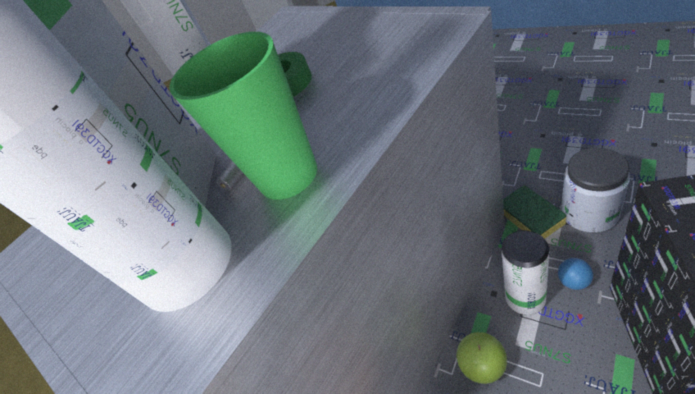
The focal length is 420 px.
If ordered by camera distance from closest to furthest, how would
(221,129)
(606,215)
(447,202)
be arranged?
1. (221,129)
2. (447,202)
3. (606,215)

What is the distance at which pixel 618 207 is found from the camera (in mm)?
582

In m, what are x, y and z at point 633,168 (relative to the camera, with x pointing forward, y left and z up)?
(0.673, -0.464, 0.046)

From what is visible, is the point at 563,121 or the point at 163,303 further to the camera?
the point at 563,121

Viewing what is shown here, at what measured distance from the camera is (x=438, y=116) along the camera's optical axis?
38.4 centimetres

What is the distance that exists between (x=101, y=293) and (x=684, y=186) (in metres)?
0.525

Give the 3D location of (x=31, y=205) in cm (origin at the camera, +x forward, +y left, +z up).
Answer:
(20.5, 15.6, -0.4)

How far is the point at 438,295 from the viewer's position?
1.681 ft

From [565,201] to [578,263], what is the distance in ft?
0.341

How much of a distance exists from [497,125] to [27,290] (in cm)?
51.2

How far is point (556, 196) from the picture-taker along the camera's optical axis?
26.93 inches

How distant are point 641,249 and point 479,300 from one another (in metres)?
0.230

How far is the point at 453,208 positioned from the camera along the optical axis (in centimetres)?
47.4

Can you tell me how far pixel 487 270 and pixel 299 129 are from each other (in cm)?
44.9

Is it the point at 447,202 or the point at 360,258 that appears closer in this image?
the point at 360,258

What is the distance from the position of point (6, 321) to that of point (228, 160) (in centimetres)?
21.8

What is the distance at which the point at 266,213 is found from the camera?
323mm

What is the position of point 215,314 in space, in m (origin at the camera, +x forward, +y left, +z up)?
(0.275, 0.087, -0.078)

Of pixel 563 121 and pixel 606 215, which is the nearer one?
pixel 606 215

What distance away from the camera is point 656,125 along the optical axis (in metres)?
0.714

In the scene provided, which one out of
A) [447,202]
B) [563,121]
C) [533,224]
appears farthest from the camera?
[563,121]

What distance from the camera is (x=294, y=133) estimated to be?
11.61 inches

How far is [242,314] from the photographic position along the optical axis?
0.268 m
